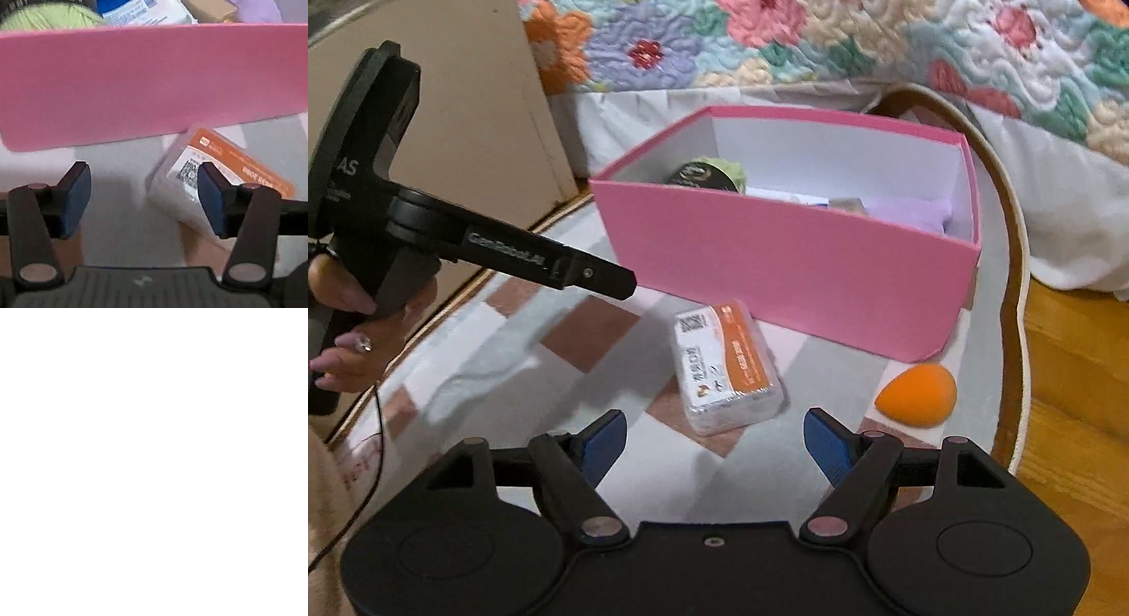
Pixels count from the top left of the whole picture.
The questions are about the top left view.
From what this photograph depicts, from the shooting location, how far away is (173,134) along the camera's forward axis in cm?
26.5

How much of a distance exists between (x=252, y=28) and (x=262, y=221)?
124 mm

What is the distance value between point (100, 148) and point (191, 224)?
81 mm

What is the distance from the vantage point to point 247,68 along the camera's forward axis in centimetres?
20.7

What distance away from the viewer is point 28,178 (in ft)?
0.734

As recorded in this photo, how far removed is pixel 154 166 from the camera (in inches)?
9.83

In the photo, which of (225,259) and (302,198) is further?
(302,198)

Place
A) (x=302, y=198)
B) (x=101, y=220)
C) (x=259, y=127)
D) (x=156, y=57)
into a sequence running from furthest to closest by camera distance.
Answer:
(x=259, y=127) > (x=302, y=198) > (x=101, y=220) > (x=156, y=57)

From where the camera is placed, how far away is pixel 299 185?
269 millimetres

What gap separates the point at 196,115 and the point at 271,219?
0.547 ft

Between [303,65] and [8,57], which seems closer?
[8,57]

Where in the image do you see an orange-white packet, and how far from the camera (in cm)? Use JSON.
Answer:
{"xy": [184, 183], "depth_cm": 21.2}

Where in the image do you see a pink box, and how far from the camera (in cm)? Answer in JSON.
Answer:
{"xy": [174, 74], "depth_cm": 19.3}

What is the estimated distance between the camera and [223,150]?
230 mm

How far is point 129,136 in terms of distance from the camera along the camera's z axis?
0.815ft

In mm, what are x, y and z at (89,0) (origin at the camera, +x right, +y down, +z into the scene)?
(-43, -100, 216)

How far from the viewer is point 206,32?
16.7 cm

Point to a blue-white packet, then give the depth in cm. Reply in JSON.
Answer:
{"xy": [137, 7], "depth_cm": 25.6}

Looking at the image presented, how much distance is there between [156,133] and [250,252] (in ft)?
0.613

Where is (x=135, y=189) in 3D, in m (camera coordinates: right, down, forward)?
(-0.012, 0.024, 0.238)
